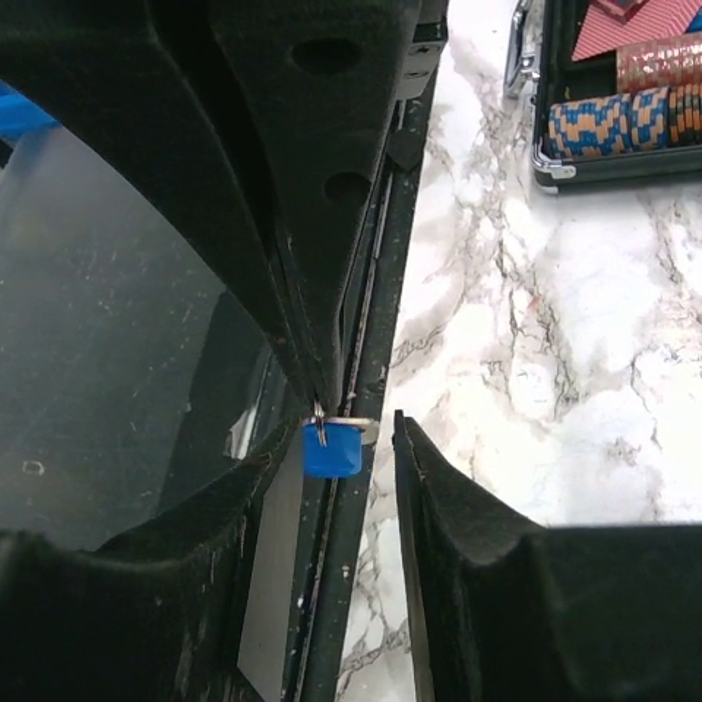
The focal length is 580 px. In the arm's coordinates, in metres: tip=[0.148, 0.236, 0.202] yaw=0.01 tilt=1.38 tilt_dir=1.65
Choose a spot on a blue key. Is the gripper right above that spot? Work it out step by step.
Blue key: at (332, 451)
Going straight down, the gripper lands at: (347, 430)
Offset right in the picture ≈ -0.012 m
Offset up in the picture ≈ 0.002 m
Picture right, in the arm's axes = (cos(yaw), sin(yaw)) = (cos(0.01), sin(0.01)) = (1.000, 0.010)
Picture up, in the arm's axes = (-sin(yaw), cos(yaw)) = (-0.010, 1.000)
Move = offset right × picture right + offset up × picture up = -0.012 × (1.000, 0.010) + 0.002 × (-0.010, 1.000) = (-0.012, 0.002) m
New position = tip + move = (0.148, 0.236) + (-0.012, 0.002) = (0.136, 0.238) m
Distance to move = √((-0.012)² + 0.002²) = 0.012 m
Lined up (within 0.02 m)? 0.012 < 0.02, so yes
